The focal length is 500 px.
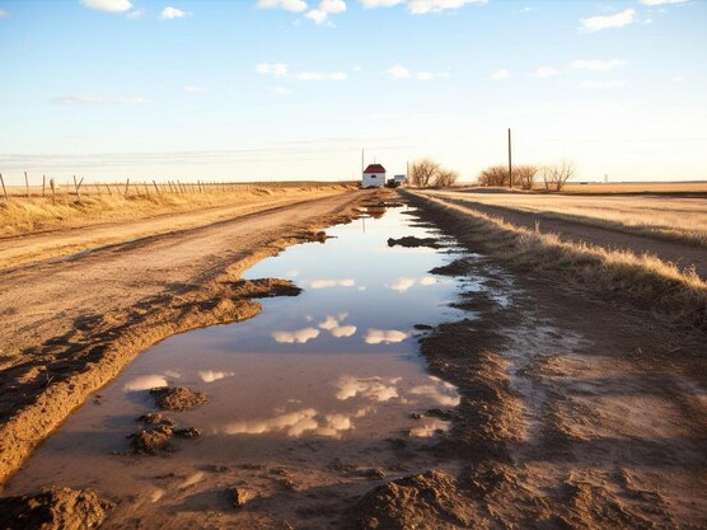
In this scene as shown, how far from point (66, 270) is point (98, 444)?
785 cm

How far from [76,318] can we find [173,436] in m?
3.84

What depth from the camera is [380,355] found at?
5.86 metres

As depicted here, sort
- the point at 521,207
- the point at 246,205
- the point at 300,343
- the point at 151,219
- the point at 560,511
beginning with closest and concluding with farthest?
1. the point at 560,511
2. the point at 300,343
3. the point at 151,219
4. the point at 521,207
5. the point at 246,205

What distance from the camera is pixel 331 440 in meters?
3.78

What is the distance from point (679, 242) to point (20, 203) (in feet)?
82.0

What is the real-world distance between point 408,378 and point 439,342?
1.25 meters

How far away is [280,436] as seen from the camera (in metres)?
3.85

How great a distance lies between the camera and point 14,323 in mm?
6443

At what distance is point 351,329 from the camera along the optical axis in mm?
6961

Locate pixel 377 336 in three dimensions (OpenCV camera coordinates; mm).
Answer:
(314, 952, 6656)

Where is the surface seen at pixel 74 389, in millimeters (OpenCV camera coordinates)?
(-2545, 1136, 4509)

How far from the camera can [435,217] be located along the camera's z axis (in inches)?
1129

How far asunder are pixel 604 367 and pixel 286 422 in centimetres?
341

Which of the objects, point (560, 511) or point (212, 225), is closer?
point (560, 511)

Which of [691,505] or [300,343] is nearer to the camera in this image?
[691,505]

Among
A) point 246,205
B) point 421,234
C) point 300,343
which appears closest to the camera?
point 300,343

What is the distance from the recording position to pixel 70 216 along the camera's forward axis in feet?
75.4

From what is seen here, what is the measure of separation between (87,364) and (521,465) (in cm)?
425

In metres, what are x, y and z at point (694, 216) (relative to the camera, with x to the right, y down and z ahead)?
(17.03, -2.41, 24.99)

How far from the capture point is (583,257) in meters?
10.9

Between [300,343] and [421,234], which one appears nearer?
[300,343]

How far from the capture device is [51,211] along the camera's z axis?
2231cm
